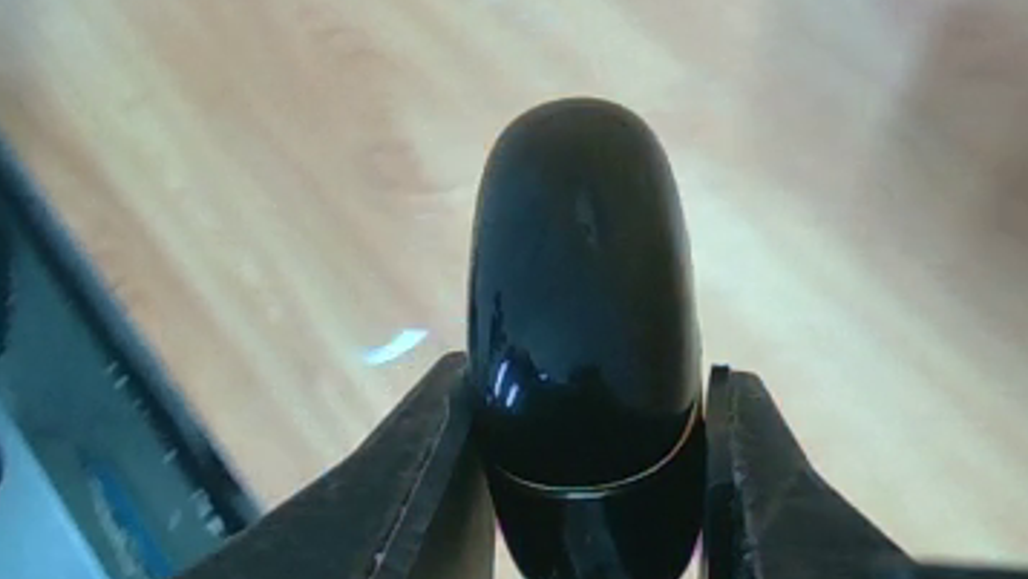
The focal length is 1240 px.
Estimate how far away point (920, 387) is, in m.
0.184
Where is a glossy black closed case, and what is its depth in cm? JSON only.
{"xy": [583, 283], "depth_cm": 11.6}
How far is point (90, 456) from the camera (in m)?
0.489
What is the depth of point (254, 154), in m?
0.320
